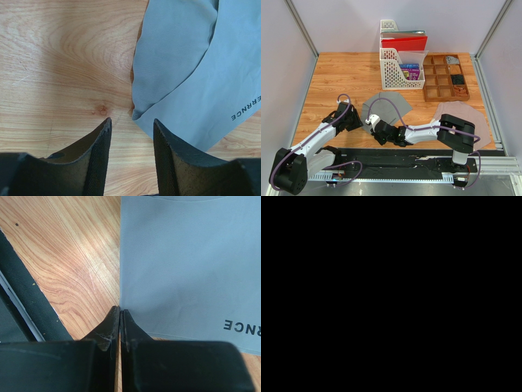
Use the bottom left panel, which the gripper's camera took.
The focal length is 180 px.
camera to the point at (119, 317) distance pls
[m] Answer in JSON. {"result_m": 0.123}
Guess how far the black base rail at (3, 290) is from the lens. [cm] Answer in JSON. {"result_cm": 16.9}
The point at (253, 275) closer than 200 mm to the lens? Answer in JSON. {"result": true}
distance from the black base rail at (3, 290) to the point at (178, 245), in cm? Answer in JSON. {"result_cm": 17.3}
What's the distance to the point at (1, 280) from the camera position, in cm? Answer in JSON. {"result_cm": 17.8}
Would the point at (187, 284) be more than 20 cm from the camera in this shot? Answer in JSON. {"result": false}
